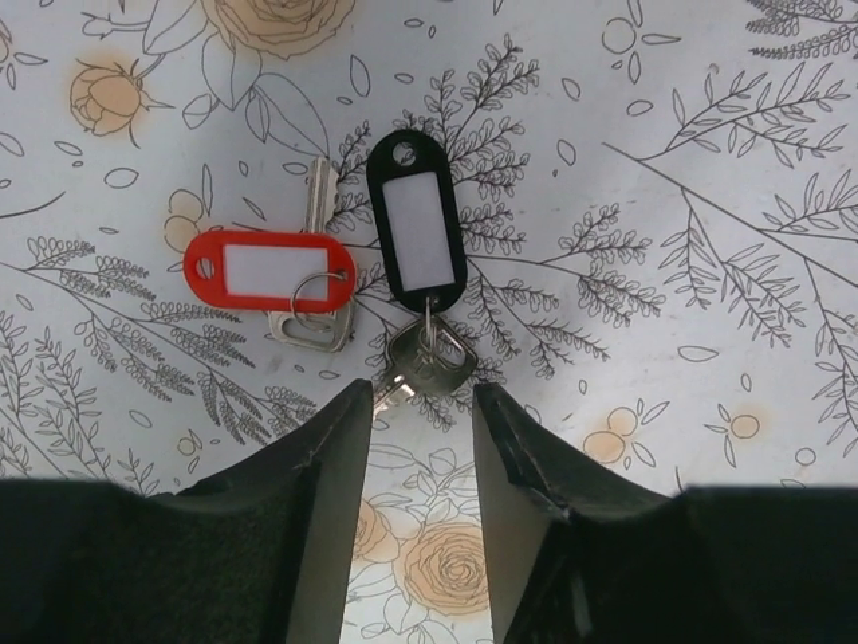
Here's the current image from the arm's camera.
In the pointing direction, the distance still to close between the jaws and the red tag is 2.4 cm.
